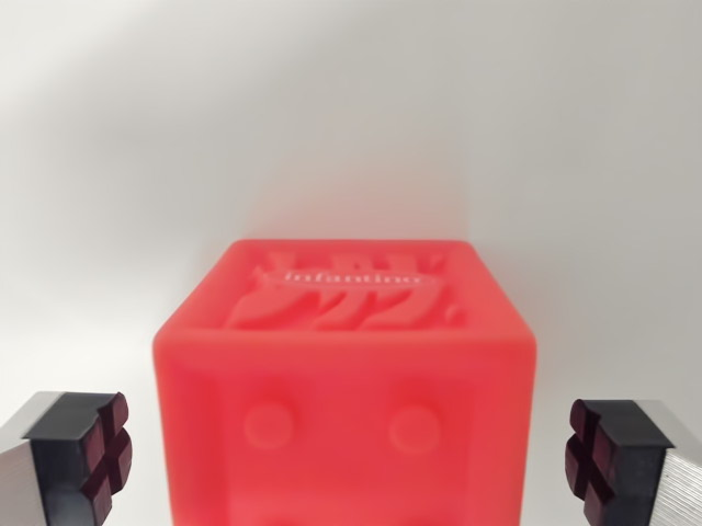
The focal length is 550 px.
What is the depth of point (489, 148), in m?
0.118
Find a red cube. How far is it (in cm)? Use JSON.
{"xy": [347, 380], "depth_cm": 8.0}
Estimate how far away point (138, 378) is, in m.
0.134
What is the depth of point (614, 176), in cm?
11.9
